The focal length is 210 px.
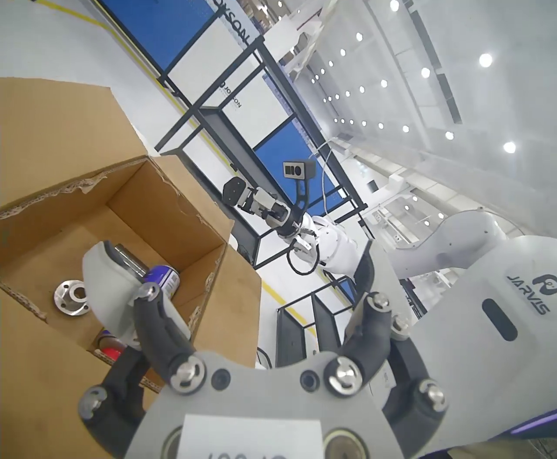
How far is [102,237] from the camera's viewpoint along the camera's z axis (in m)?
0.39

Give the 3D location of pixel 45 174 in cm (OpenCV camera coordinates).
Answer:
(-23.2, -6.2, 20.3)

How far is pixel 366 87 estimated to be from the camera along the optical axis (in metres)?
4.82

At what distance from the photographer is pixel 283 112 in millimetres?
2694

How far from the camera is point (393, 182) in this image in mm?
5019

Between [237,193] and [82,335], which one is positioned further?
[237,193]

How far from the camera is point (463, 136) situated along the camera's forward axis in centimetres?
397.8

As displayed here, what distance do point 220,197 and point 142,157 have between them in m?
1.03

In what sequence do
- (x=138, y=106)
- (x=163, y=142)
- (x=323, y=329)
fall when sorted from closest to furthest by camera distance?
(x=163, y=142) < (x=323, y=329) < (x=138, y=106)

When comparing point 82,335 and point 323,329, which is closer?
point 82,335

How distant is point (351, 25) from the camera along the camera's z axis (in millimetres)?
3985

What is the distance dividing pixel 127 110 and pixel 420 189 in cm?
591.5

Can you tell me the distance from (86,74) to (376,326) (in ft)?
8.07

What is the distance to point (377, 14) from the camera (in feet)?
11.50

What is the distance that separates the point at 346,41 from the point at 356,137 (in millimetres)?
2228

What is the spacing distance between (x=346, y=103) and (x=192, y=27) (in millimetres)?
4505

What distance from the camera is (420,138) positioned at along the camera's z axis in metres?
4.81

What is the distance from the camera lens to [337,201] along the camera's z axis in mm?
3372

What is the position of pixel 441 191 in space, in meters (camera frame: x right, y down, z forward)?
(4.127, -0.979, 4.742)

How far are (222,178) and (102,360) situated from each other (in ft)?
8.65

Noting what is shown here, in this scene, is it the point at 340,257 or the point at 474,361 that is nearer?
the point at 474,361

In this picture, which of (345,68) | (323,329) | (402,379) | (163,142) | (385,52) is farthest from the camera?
(345,68)

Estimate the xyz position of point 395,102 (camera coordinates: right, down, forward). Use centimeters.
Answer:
(293.7, -297.4, 455.9)
